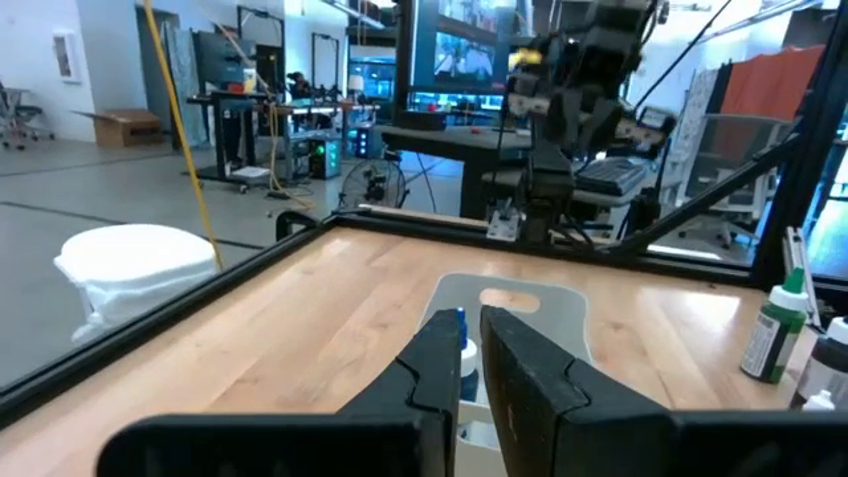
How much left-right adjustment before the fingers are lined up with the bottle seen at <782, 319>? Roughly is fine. 13 in to the right
